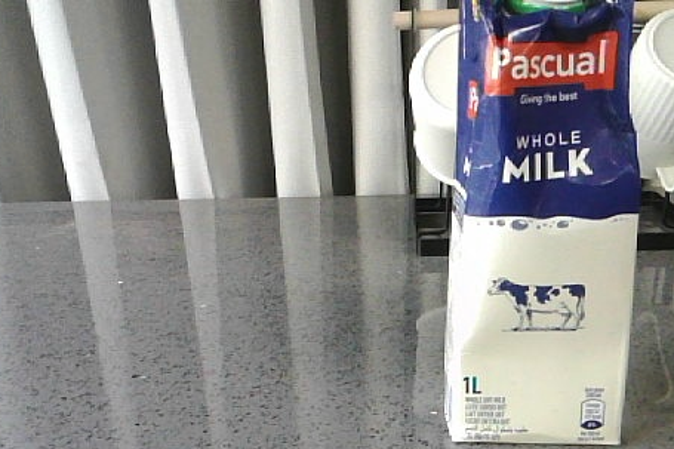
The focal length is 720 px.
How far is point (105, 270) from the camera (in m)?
0.571
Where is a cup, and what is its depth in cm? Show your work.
Pixel: (431, 82)
Edge pixels: (432, 175), (434, 34)
Apparent size = √((434 − 432)² + (175 − 34)²) = 141 px
True size ≈ 10.0 cm
Depth = focal length × true size / apparent size = 720 × 10.0 / 141 = 51.1 cm
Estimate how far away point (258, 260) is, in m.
0.578
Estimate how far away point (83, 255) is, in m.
0.604
